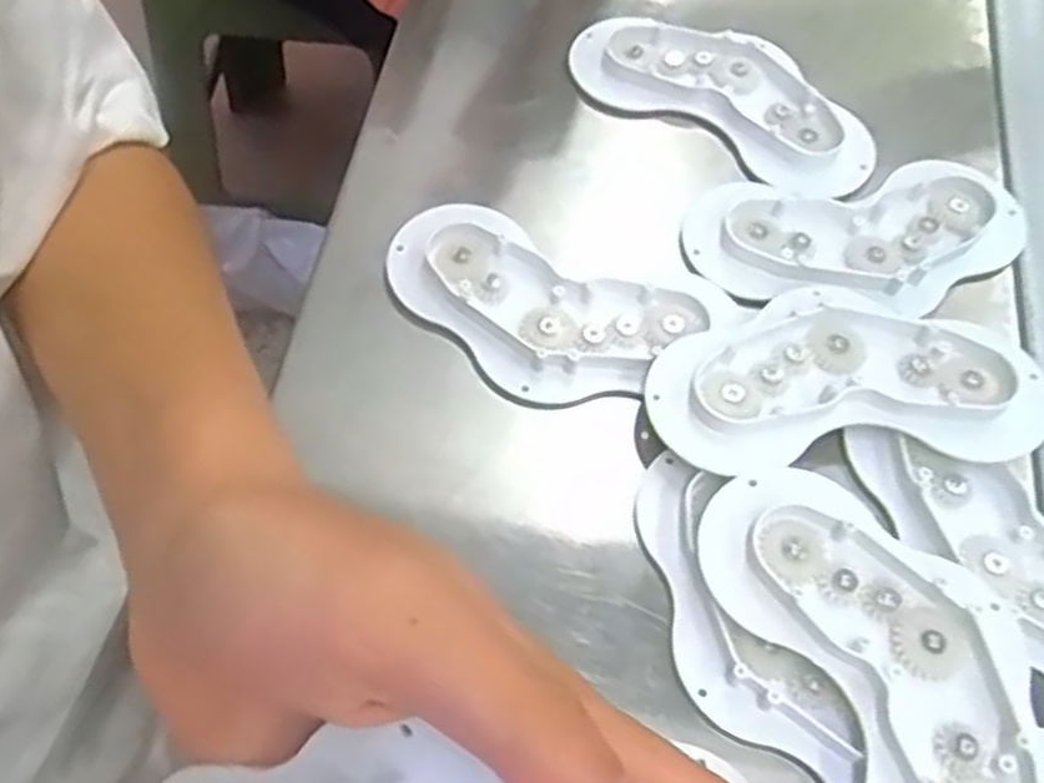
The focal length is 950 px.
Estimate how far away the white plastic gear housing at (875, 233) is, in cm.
41.6
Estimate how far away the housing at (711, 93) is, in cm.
45.6
